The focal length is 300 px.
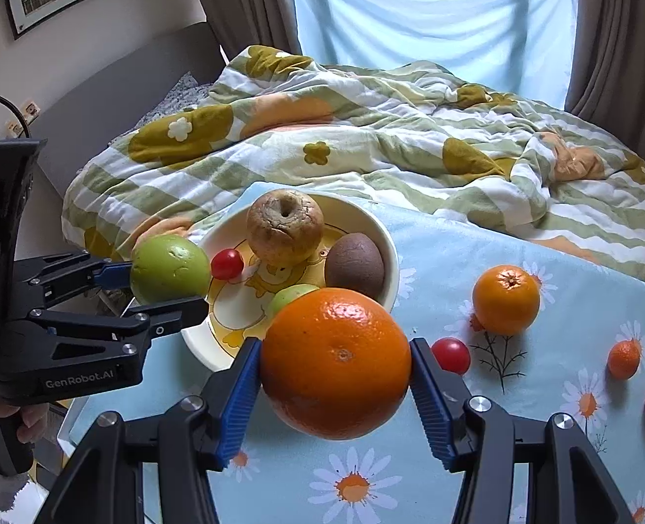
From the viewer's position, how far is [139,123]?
970mm

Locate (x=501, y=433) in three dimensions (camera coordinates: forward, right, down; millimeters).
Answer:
(59, 46, 44)

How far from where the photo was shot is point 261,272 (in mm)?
295

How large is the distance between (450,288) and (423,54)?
4.419 feet

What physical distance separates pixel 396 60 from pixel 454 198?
1118mm

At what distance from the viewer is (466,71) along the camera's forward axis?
1.068m

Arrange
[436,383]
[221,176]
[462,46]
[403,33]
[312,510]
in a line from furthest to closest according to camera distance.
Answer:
[403,33] → [462,46] → [221,176] → [312,510] → [436,383]

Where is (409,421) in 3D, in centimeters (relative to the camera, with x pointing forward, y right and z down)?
(19.5, 6.4, 11.8)

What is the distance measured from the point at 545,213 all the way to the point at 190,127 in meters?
0.951

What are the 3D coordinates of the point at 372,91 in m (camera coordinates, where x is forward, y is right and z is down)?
(0.790, 0.144, -0.508)

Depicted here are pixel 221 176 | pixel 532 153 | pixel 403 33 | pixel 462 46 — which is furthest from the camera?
pixel 403 33

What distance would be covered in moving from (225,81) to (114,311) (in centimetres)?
96.5

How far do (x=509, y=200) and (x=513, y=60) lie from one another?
3.458 ft

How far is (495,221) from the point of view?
46.1 cm

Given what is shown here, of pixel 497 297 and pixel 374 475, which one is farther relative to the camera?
pixel 497 297

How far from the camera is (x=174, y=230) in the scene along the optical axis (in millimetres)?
674

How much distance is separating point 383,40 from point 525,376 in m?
1.479

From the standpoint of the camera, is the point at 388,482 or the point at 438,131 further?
the point at 438,131

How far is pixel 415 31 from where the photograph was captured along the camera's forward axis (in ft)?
3.387

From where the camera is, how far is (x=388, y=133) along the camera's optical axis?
695 mm

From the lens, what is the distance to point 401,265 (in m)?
0.282

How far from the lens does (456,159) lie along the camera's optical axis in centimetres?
60.4

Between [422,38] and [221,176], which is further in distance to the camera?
[422,38]
